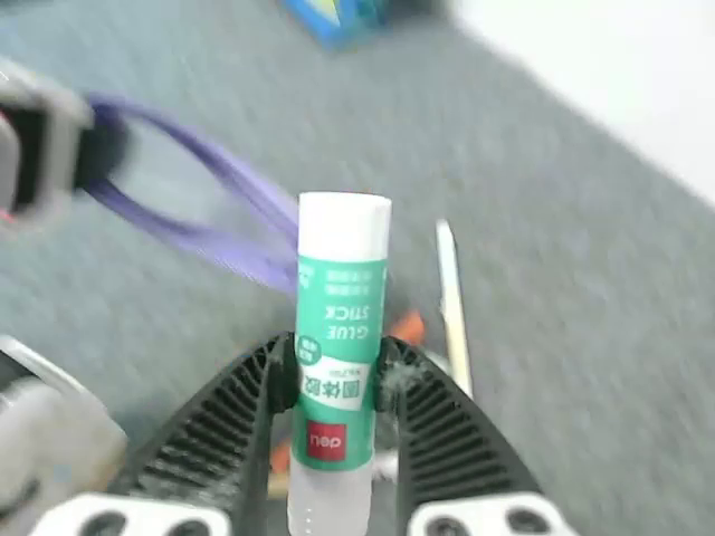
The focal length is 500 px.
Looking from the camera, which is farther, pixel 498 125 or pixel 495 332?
pixel 498 125

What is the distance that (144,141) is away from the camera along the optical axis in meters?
0.47

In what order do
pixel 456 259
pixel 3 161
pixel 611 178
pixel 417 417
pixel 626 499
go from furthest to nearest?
pixel 611 178 > pixel 456 259 > pixel 626 499 > pixel 3 161 > pixel 417 417

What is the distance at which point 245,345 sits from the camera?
365 millimetres

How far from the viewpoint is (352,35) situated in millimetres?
601

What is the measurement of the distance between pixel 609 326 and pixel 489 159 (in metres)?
0.19

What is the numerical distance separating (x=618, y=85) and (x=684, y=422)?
30.0cm

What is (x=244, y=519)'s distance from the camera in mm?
77

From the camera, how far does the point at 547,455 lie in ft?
1.09

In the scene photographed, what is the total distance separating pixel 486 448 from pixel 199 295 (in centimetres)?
33.4

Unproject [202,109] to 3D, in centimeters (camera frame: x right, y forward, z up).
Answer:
(-16.7, 50.6, 15.9)

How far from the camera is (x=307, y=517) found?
12.6cm

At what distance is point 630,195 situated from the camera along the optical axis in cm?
47.7

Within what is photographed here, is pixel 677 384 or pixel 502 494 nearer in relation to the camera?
pixel 502 494

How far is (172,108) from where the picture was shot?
0.51 meters

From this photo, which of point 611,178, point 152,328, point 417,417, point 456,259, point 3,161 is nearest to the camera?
point 417,417

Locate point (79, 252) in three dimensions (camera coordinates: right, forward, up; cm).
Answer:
(-22.9, 40.1, 1.2)

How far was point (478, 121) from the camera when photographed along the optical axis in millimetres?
523

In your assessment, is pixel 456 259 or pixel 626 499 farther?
pixel 456 259

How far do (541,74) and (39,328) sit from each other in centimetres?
50.5

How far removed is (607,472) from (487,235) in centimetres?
20.2

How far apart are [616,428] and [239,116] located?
0.42 meters

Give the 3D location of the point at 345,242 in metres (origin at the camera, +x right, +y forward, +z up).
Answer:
(-0.005, 0.111, 0.006)
